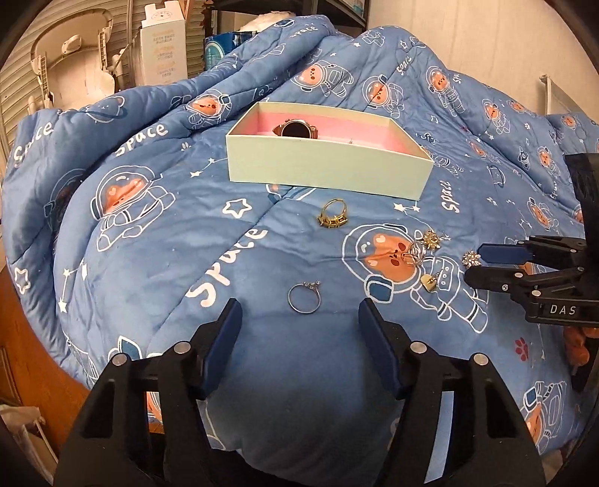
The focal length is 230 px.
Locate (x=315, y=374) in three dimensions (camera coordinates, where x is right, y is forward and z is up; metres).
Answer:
(0.008, 0.094, -0.061)

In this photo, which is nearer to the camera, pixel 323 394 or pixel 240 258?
pixel 323 394

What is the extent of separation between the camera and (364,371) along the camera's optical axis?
0.096m

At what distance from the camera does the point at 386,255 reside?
15.9 centimetres

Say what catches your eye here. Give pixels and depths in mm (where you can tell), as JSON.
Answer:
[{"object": "white carton", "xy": [165, 49]}, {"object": "blue space-bear quilt", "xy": [169, 240], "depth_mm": 141}, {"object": "white baby seat", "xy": [71, 64]}, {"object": "thin silver ring", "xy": [304, 298]}, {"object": "gold ring", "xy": [333, 216]}]

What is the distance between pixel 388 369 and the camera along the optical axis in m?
0.070

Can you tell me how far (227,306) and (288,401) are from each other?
0.052 meters

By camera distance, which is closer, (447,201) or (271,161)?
(271,161)

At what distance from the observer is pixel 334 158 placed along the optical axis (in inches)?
7.59

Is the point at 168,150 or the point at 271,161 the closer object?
the point at 271,161

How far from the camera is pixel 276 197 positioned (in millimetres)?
198

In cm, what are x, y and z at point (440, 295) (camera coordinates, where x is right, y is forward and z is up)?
(9.7, 13.4, -3.7)

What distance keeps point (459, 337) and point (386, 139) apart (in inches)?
11.49

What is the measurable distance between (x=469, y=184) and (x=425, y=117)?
0.243m

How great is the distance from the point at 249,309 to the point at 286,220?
0.080 m

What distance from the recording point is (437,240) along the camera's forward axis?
17.5 centimetres

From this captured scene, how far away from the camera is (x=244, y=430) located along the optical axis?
0.074 m

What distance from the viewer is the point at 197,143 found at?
0.261 metres
